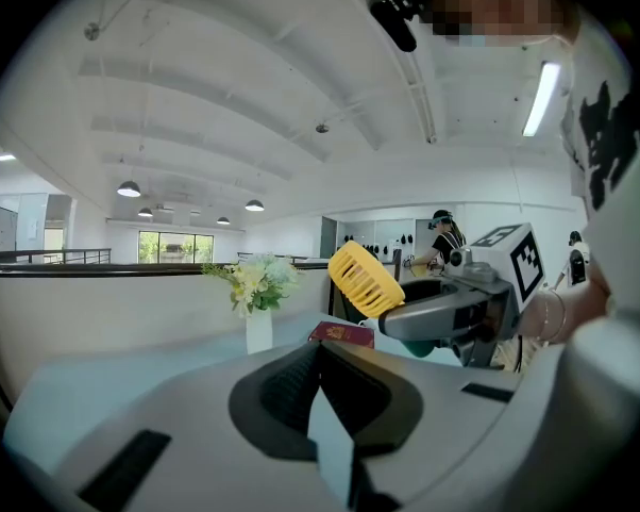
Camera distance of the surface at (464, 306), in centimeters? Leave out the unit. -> 9.8
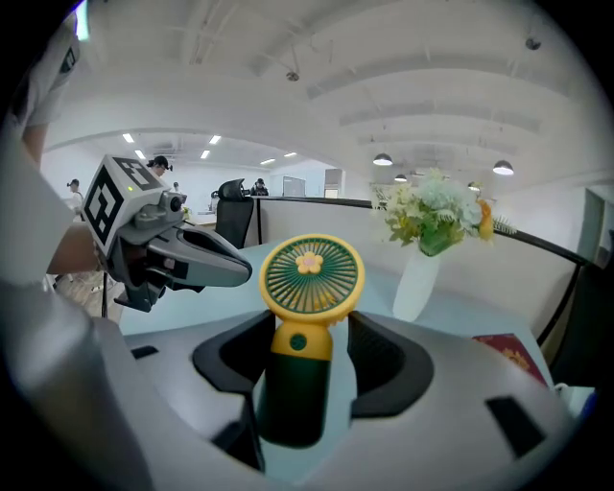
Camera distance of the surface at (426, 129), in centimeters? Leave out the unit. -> 279.7
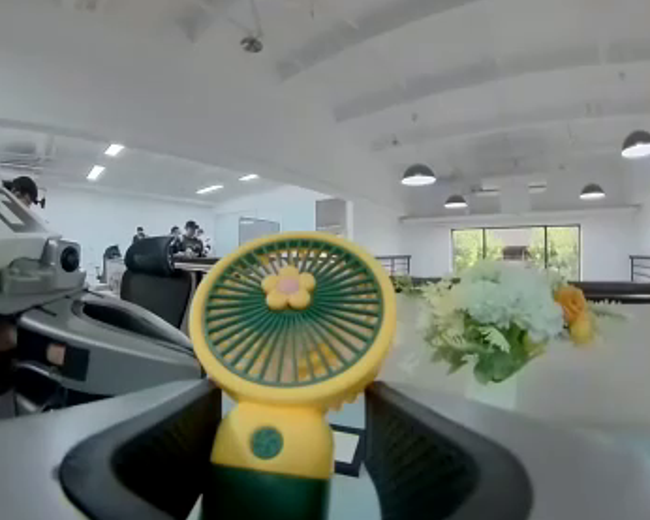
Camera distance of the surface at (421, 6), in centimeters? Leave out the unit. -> 234.2
